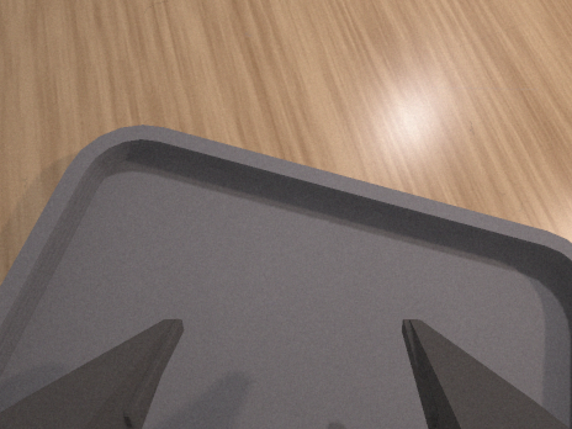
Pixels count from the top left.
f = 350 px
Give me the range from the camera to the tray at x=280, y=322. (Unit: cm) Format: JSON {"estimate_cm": 14.6}
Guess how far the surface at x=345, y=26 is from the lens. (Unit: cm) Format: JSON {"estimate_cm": 20.0}
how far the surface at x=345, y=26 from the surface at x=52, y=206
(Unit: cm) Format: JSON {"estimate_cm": 17.1}
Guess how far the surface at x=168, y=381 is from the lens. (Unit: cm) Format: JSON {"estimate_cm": 14.0}
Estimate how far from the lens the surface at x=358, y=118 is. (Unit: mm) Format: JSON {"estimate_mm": 180}
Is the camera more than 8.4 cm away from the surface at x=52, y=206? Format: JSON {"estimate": true}
